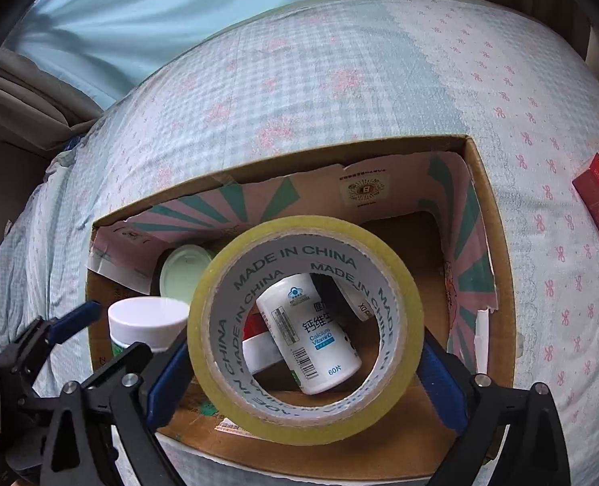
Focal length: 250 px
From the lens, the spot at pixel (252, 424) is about 7.0 cm away.
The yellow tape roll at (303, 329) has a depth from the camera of 15.0 cm.
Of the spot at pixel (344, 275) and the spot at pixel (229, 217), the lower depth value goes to the spot at pixel (344, 275).
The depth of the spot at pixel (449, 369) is 7.0 cm.
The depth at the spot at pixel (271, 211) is 16.8 cm.
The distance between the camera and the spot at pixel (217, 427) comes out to 12.6 cm.
